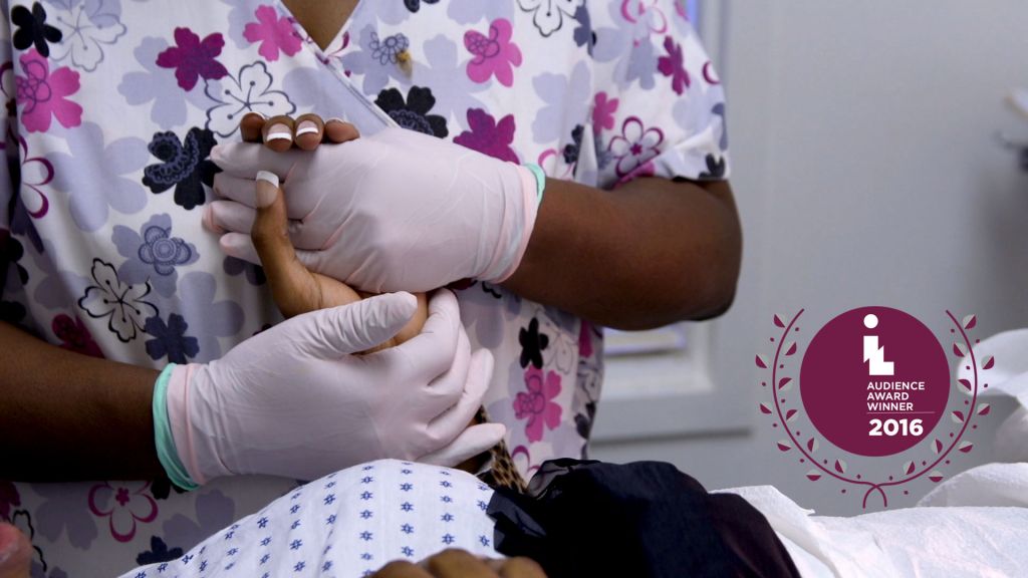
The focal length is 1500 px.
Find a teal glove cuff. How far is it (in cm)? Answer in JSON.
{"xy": [166, 435], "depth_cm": 92.8}
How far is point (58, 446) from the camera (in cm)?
94.0
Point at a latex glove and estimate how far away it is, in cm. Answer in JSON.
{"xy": [334, 395], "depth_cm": 91.1}
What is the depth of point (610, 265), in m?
1.03
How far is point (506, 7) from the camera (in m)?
1.02
